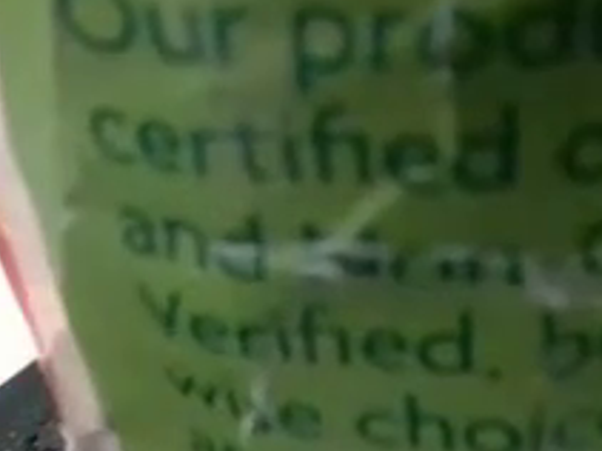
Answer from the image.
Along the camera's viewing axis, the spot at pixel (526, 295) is 5.1 cm out.
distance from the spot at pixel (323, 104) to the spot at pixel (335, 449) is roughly 2.3 cm
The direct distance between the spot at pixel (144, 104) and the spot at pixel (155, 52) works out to 0.3 cm.
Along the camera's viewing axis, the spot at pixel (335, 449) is 5.8 cm out.
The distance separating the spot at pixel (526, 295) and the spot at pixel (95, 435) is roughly 3.0 cm.
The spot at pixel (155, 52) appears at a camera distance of 4.5 cm.
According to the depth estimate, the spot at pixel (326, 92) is 4.5 cm from the camera.
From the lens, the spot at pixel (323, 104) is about 4.5 cm away.
